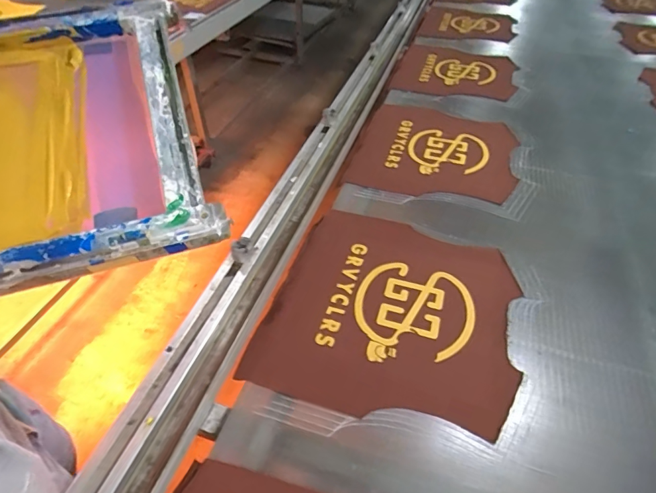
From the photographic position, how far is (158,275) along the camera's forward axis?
1.613 meters

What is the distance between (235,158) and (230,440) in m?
1.849

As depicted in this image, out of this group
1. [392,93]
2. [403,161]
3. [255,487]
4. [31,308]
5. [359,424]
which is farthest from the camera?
[31,308]

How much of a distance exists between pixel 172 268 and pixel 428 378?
1.312 m

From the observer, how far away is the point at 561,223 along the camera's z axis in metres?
0.768

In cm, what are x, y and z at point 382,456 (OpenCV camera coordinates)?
(6.6, 25.5, 50.2)

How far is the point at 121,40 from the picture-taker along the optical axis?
0.564 m

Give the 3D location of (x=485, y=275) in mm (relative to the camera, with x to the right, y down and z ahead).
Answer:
(262, 49, 687)

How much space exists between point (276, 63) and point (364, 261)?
237.0cm

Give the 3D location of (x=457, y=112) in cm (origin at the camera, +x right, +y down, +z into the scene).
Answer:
(33.9, -35.1, 108.4)

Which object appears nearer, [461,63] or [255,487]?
[255,487]

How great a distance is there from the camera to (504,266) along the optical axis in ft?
2.288

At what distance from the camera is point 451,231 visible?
0.769m

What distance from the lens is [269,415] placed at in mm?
535

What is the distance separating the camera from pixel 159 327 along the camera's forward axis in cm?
148.0

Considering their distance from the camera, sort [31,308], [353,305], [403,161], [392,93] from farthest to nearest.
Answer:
[31,308]
[392,93]
[403,161]
[353,305]

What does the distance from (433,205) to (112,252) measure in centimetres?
59.6

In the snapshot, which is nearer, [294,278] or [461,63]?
[294,278]

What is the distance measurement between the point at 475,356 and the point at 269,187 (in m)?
1.583

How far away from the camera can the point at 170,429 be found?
520 mm

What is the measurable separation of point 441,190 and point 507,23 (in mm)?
958

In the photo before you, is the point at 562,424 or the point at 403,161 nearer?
the point at 562,424

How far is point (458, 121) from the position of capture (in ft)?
3.444
